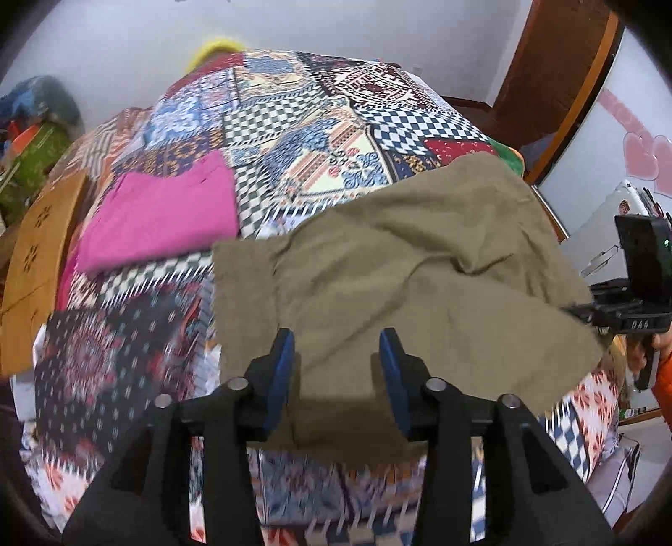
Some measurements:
Prompt: What depth does the camera see pixel 358,232 at?
(A) 0.221 meters
(B) 0.750 meters
(C) 0.407 meters
Response: (A) 0.221 meters

Prompt: How far back from the lens is pixel 149,366?
(A) 0.117 meters
(B) 0.168 meters
(C) 0.081 meters
Response: (B) 0.168 meters

Prompt: What depth would a depth sensor at the camera report for pixel 353,114?
(A) 1.938 meters
(B) 1.064 meters
(C) 0.321 meters
(D) 0.585 meters
Response: (C) 0.321 meters

Prompt: What's the depth of pixel 173,377 in this frame?
(A) 0.101 meters
(B) 0.302 meters
(C) 0.523 meters
(D) 0.175 meters
Response: (D) 0.175 meters

Prompt: Which has more distance from the camera: pixel 287,82 or pixel 423,454?
(A) pixel 423,454
(B) pixel 287,82
Response: (B) pixel 287,82

Prompt: From pixel 353,114, how far is pixel 173,377?
(A) 0.179 meters
(B) 0.384 meters
(C) 0.083 meters
Response: (B) 0.384 meters

Prompt: please estimate depth for pixel 200,196
(A) 0.282 meters
(B) 0.151 meters
Response: (A) 0.282 meters

